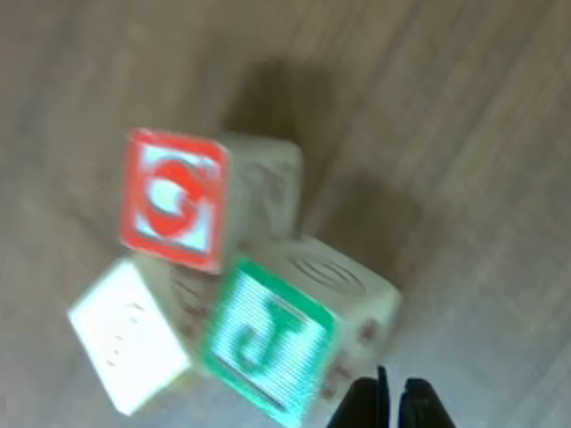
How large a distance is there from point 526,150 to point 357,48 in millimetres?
50

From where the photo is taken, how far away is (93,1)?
8.44 inches

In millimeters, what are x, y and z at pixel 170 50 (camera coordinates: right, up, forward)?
(-33, 48, 198)

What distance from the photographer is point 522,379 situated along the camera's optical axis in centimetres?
14.8

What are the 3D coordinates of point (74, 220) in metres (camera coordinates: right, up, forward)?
(-0.066, -0.001, 0.228)

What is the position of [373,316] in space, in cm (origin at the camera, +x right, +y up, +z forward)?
(2.1, -2.3, 15.4)

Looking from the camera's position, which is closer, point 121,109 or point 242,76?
point 242,76

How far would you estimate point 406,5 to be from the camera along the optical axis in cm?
15.5

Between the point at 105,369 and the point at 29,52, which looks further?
the point at 29,52

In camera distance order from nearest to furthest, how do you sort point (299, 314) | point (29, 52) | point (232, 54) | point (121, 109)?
point (299, 314), point (232, 54), point (121, 109), point (29, 52)

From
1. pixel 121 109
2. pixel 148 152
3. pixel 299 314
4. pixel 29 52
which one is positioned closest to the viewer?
pixel 299 314

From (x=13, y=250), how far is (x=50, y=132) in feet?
0.149

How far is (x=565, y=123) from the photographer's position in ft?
0.449

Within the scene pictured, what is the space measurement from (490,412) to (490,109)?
71mm

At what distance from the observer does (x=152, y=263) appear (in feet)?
0.573

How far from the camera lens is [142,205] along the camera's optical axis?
0.167m

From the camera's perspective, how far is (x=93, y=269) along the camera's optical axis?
0.225m

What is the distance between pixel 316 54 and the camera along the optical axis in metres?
0.171

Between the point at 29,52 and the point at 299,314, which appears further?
the point at 29,52

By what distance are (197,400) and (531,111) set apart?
0.128 metres

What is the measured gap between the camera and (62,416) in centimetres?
24.0

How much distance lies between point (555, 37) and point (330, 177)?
66 mm

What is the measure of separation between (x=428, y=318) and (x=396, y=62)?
63 millimetres
